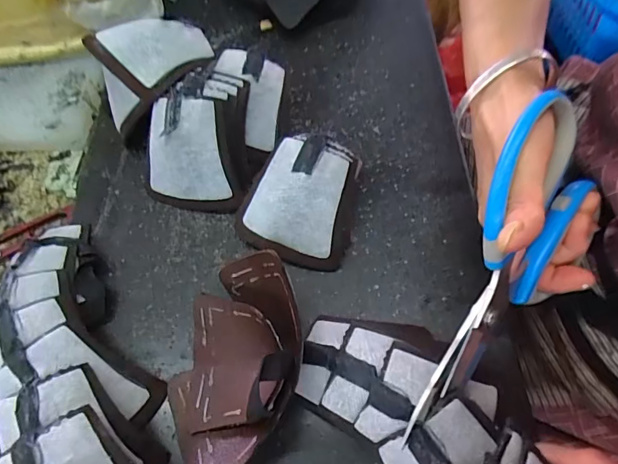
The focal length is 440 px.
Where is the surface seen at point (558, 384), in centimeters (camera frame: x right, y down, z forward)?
(21.4, 13.1, 36.7)

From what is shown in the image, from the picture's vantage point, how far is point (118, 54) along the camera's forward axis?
31.0 centimetres

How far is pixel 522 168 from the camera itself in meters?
0.21

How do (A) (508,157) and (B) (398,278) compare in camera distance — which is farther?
(B) (398,278)

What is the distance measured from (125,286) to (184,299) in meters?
0.04

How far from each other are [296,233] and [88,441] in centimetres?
16.0

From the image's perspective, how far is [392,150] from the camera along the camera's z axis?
1.139 ft

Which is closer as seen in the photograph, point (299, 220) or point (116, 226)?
point (299, 220)

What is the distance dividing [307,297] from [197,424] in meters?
0.10

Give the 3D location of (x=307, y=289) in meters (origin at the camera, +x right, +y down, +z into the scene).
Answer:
(-0.001, 0.039, 0.293)

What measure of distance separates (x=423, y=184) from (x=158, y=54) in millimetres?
209

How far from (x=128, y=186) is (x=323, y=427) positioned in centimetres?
23.3

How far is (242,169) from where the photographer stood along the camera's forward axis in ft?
1.10

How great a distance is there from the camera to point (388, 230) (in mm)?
311

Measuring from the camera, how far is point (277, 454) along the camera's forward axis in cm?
24.6

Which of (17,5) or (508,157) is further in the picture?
(17,5)

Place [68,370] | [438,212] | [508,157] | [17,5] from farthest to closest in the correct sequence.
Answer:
[17,5], [438,212], [68,370], [508,157]

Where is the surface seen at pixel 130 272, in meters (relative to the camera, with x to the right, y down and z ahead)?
(-0.125, 0.029, 0.311)

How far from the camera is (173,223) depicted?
32.8cm

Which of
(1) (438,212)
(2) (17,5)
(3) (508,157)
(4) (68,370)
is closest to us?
(3) (508,157)

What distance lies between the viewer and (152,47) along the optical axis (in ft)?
1.02

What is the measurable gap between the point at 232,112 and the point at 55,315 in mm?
173

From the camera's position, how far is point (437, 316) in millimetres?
279
